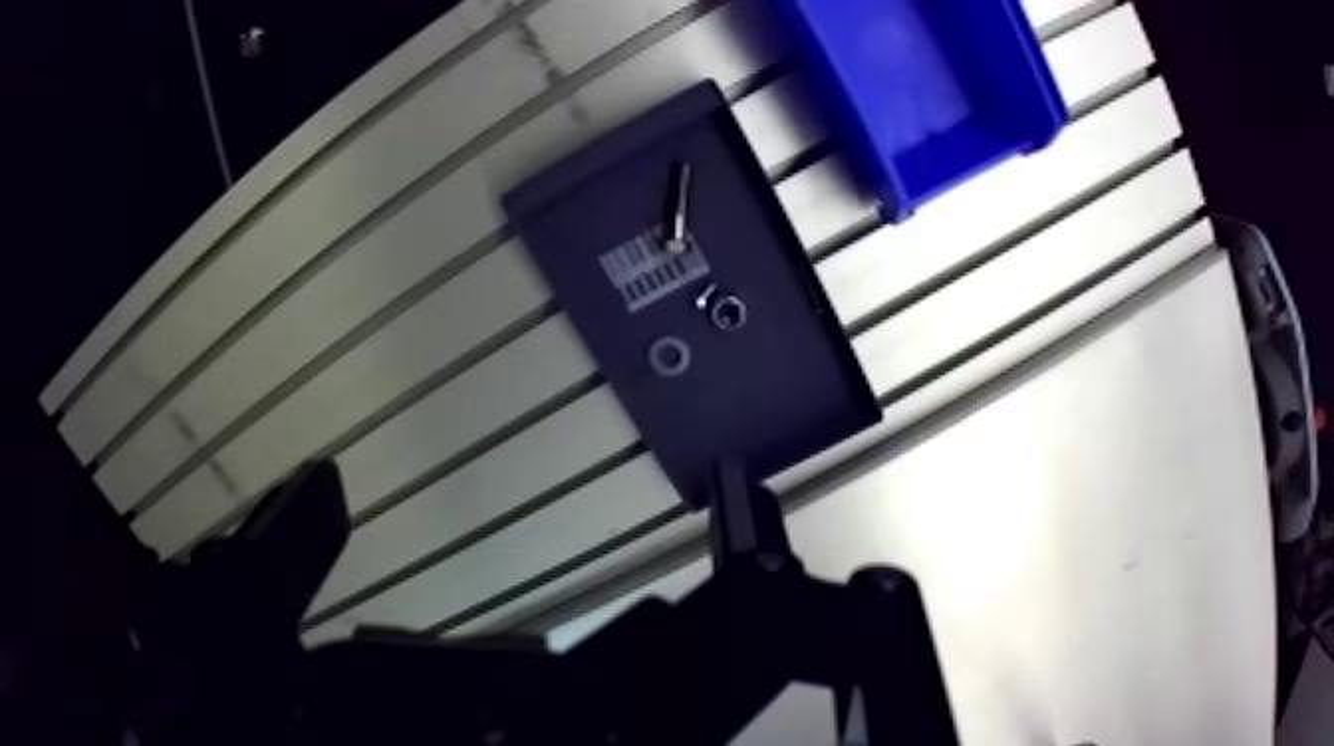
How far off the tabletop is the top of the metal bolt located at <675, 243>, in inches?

0.8 in

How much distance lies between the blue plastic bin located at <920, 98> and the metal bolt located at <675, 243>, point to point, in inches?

6.3 in

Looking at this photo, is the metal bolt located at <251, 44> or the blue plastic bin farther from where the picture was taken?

The metal bolt

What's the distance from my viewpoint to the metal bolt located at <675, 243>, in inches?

15.4 in

